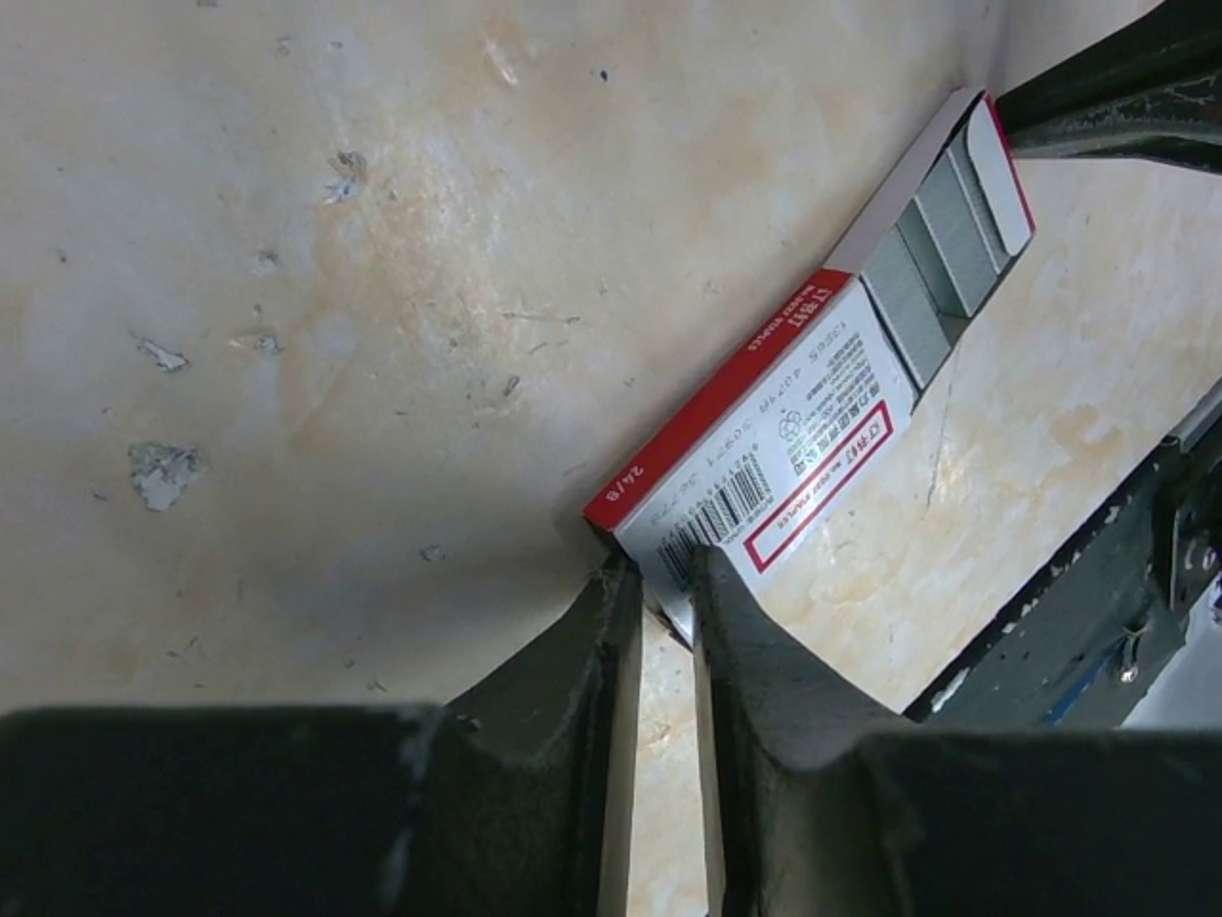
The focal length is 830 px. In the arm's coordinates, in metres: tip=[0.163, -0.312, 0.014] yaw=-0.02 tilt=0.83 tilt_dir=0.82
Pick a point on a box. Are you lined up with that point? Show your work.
Box: at (783, 430)
Spot straight below the gripper: (664, 565)
Error right in the picture ≈ 0.024 m
Error up in the picture ≈ 0.022 m
Picture right, in the arm's axes = (cos(yaw), sin(yaw)) = (cos(-0.02), sin(-0.02)) = (1.000, -0.020)
Picture up, in the arm's axes = (-sin(yaw), cos(yaw)) = (0.020, 1.000)
Move = error right × picture right + error up × picture up = 0.024 × (1.000, -0.020) + 0.022 × (0.020, 1.000) = (0.024, 0.022) m
New position = tip + move = (0.163, -0.312) + (0.024, 0.022) = (0.187, -0.290) m
Distance to move = √(0.024² + 0.022²) = 0.033 m
Lined up (within 0.02 m)? 0.033 ≥ 0.02, so no
